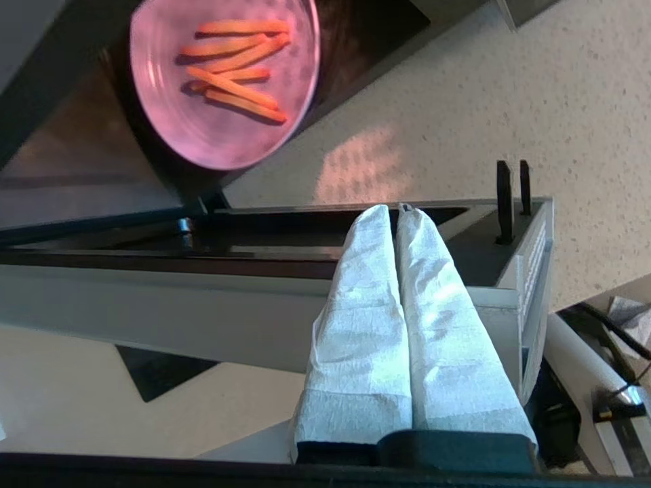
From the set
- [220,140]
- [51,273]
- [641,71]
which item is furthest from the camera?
[220,140]

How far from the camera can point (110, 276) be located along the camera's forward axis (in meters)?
0.213

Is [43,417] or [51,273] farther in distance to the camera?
[43,417]

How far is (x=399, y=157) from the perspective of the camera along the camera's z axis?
1.316 ft

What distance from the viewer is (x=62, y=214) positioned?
14.68 inches

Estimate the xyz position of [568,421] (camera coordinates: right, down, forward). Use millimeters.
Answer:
(579, 424, 1002)

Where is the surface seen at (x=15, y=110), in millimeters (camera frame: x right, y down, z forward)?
(-137, -59, 201)

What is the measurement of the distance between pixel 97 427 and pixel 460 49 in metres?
0.777

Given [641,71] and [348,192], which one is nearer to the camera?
[641,71]

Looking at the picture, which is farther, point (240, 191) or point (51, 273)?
point (240, 191)

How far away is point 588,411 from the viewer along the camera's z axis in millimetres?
917

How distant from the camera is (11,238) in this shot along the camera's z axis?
0.333 metres

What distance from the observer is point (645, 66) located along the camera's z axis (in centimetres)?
30.2

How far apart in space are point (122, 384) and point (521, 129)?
64.6 centimetres

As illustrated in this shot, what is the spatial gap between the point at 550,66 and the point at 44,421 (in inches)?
38.05

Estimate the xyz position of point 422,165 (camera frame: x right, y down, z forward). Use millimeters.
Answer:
(88, -71, 393)

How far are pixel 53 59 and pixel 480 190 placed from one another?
0.312 m

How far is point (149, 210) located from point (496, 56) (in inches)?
13.54

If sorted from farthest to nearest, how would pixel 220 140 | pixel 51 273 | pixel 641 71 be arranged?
pixel 220 140
pixel 641 71
pixel 51 273

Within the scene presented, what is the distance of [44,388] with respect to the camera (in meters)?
0.794

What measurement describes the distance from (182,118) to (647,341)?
3.875 ft

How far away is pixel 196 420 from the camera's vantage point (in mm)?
610

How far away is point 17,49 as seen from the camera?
0.175 metres
